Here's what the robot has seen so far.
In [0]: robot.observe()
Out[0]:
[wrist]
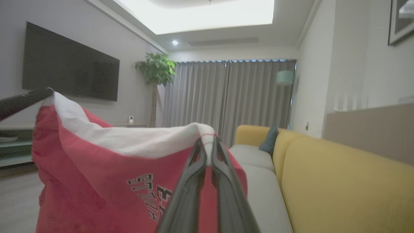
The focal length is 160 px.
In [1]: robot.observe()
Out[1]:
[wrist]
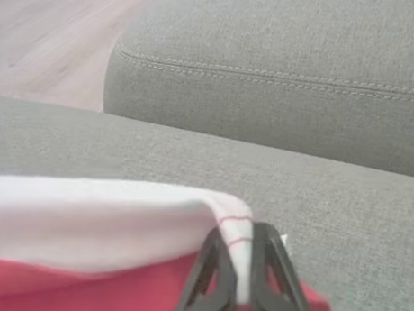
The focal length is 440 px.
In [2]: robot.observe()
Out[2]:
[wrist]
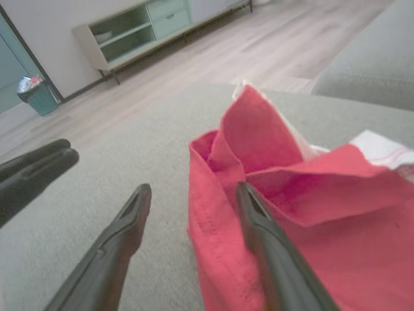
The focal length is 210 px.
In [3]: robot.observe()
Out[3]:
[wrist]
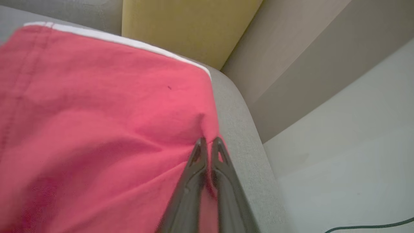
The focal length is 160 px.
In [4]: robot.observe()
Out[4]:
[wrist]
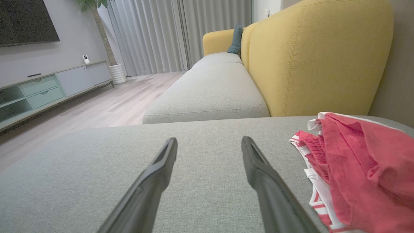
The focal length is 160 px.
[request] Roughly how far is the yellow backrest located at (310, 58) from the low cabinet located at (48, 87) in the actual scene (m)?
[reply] 2.66 m
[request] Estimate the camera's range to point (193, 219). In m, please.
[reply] 0.21 m
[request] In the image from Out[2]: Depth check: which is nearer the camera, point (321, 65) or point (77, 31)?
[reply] point (321, 65)
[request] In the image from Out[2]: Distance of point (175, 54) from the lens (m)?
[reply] 2.46 m
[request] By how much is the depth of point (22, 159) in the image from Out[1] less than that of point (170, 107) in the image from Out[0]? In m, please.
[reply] 3.90 m
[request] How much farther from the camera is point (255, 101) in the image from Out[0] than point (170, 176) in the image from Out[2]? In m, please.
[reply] 3.25 m
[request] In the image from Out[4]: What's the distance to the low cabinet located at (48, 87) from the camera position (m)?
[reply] 1.86 m
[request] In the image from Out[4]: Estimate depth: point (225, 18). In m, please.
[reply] 3.17 m
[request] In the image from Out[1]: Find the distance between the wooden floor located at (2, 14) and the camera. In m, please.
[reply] 1.59 m
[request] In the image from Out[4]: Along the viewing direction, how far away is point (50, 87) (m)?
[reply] 1.89 m
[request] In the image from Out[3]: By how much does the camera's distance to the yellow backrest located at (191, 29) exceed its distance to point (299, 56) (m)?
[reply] 0.08 m
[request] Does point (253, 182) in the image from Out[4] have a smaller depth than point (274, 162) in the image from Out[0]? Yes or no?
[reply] yes
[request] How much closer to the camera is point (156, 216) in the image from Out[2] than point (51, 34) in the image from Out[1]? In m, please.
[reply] 1.18 m
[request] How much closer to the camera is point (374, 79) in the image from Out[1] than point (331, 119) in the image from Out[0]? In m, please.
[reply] 0.93 m
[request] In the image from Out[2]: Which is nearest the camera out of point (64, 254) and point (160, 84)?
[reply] point (64, 254)
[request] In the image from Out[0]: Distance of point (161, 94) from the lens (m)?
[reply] 4.04 m
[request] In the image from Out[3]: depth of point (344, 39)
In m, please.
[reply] 0.28 m
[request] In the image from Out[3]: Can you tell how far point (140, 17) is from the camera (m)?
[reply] 0.36 m
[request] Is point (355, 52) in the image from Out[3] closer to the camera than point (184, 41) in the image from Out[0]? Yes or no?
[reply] yes
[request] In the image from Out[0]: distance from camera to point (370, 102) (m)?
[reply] 1.22 m
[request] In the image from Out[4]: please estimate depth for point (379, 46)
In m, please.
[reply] 0.42 m
